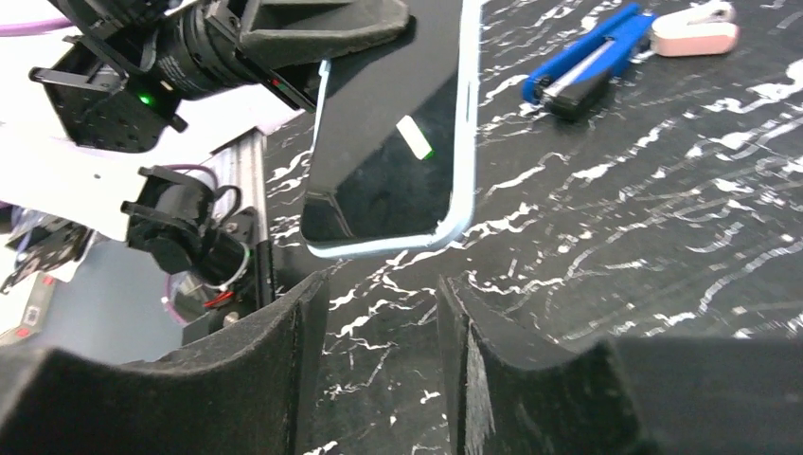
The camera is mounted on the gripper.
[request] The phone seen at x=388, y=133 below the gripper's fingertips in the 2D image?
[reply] no
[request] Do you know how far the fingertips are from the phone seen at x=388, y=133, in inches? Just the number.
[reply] 2.2
